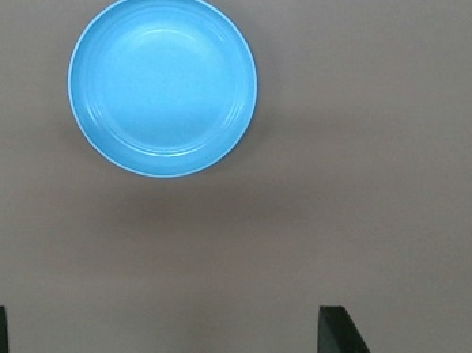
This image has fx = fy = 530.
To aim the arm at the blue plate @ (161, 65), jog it 2.9 cm left and 8.3 cm up.
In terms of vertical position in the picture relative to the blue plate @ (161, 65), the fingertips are further down.
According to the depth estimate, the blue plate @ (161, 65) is 55.9 cm from the camera.
